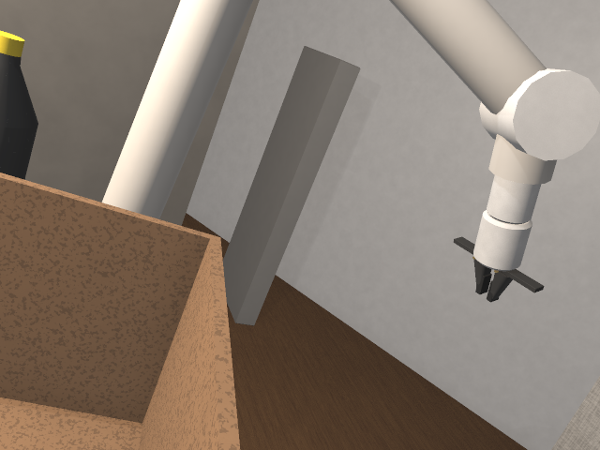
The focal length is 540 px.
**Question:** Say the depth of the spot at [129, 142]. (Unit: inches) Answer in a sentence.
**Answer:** The spot at [129, 142] sits about 22.9 inches away.

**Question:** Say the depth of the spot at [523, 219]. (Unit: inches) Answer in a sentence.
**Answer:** The spot at [523, 219] sits about 23.7 inches away.

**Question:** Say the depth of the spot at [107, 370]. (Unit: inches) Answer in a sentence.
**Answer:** The spot at [107, 370] sits about 20.6 inches away.

